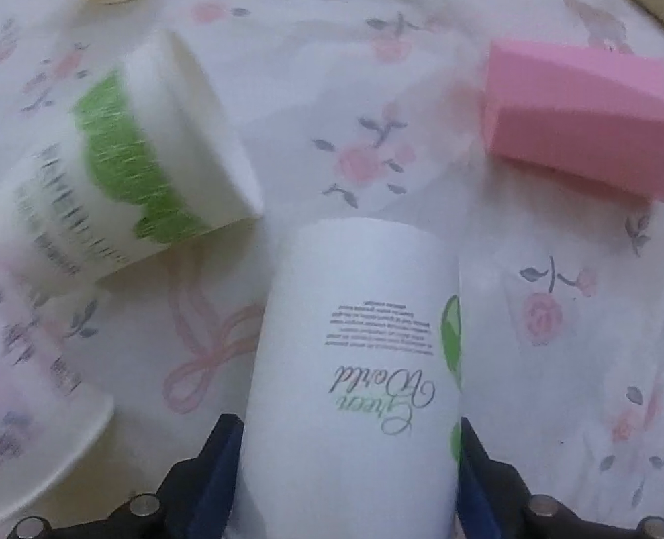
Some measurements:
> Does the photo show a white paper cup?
yes
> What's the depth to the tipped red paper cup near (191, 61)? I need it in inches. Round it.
I can't spot any tipped red paper cup.
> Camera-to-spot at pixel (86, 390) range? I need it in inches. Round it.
4 inches
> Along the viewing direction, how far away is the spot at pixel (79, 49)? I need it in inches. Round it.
7 inches
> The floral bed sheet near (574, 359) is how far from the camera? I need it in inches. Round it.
6 inches
